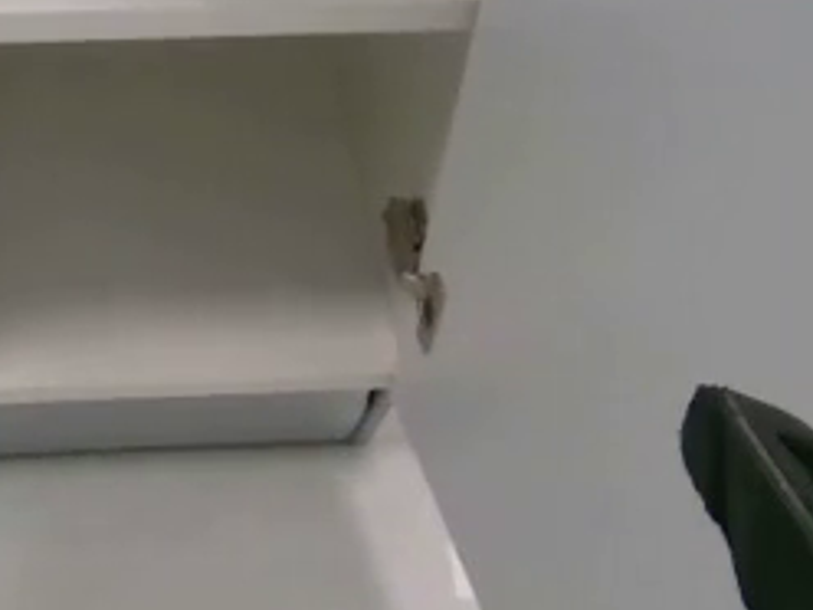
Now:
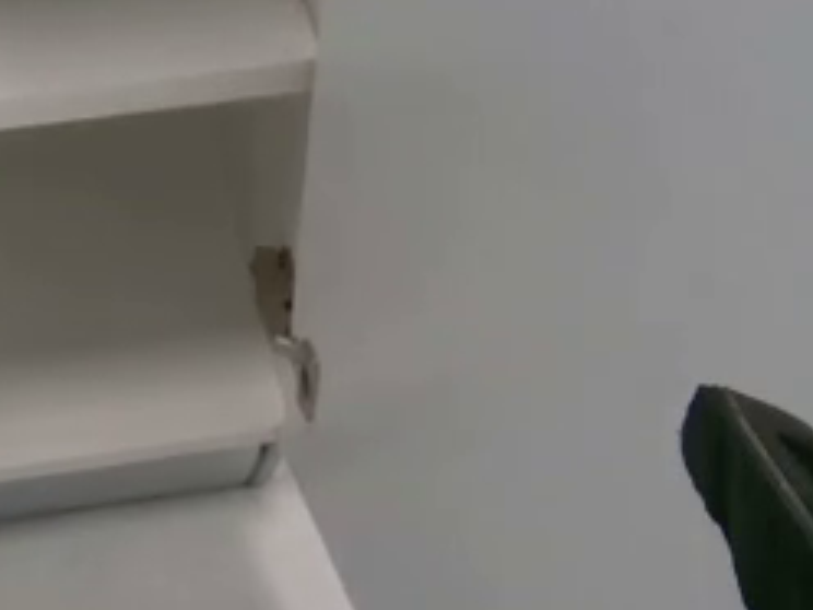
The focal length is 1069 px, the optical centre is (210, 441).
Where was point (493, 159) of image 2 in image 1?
[649, 36]
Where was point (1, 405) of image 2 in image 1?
[140, 328]
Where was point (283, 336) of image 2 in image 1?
[410, 272]
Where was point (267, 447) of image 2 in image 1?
[376, 395]
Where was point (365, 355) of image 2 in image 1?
[496, 268]
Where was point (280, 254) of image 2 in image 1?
[413, 204]
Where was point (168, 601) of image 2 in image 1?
[272, 529]
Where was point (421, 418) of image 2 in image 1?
[549, 307]
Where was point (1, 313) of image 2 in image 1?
[145, 252]
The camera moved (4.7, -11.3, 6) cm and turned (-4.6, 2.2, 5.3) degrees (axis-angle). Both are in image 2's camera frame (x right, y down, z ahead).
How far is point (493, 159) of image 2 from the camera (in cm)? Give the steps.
Same point in image 1: (649, 36)
Lens distortion: small
With the camera's turn undone = (649, 36) rotated by (4.6, -2.2, -5.3) degrees = (573, -97)
Parallax in y = -97 - 159 = -256 px
Pixels from centre = -97 - 441 = -538 px
Depth = (focal length * move down - pixels from centre * move ahead) / parallax = (1069 * (-11.3) - (-538) * 6) / (-256) = (-12079.7 - (-3228)) / (-256) = -8851.7 / (-256) = 34.6 cm
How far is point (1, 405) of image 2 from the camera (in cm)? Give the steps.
Same point in image 1: (140, 328)
Lens distortion: small
With the camera's turn undone = (140, 328) rotated by (4.6, -2.2, -5.3) degrees = (83, 249)
Parallax in y = 249 - 405 = -156 px
Pixels from centre = 249 - 441 = -192 px
Depth = (focal length * move down - pixels from centre * move ahead) / parallax = (1069 * (-11.3) - (-192) * 6) / (-156) = (-12079.7 - (-1152)) / (-156) = -10927.7 / (-156) = 70.0 cm
